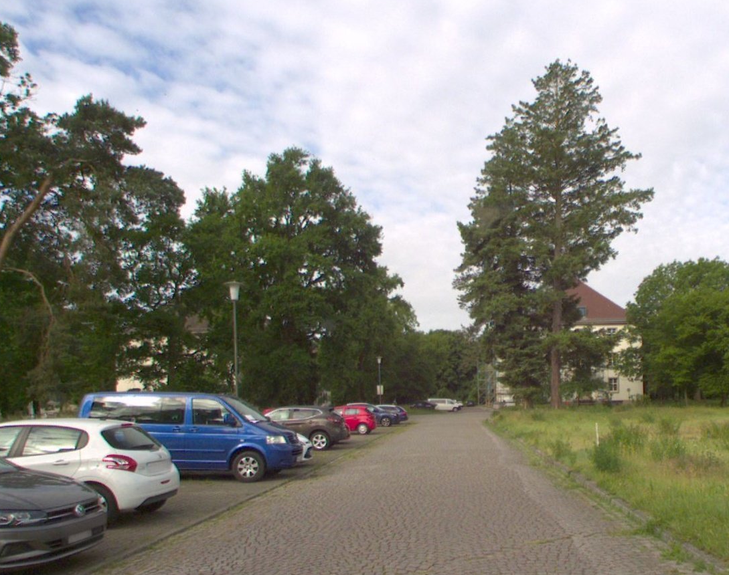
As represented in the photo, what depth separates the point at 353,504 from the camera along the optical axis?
966cm

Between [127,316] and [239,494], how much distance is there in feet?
136

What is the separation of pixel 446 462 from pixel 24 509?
36.9 ft

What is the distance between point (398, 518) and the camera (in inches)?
327

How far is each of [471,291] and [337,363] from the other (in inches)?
671

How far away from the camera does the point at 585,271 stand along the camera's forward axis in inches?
2217

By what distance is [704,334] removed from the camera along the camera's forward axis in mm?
53759

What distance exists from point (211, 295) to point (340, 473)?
41.5 meters

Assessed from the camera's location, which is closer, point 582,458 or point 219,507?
point 219,507

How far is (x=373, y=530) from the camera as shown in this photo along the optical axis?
24.6 ft

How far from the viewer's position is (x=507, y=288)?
54.2m

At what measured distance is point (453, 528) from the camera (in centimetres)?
727

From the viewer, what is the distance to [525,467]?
14.6 m

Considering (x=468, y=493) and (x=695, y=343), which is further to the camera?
(x=695, y=343)

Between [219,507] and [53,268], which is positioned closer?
[219,507]

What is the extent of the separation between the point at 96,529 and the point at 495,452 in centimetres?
1393

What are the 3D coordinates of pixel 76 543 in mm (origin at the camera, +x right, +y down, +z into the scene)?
(-2859, 2593, 6844)

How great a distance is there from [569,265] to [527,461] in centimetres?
3555

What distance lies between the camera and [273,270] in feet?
225

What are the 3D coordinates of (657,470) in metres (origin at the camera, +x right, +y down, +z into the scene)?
(5.17, 3.12, 10.44)

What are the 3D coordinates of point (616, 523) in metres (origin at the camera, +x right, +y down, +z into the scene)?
(3.15, 2.88, 7.38)

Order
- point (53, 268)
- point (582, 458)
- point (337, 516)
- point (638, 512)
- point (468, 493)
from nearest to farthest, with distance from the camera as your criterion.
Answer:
1. point (638, 512)
2. point (337, 516)
3. point (468, 493)
4. point (582, 458)
5. point (53, 268)

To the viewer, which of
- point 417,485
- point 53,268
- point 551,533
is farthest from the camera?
point 53,268
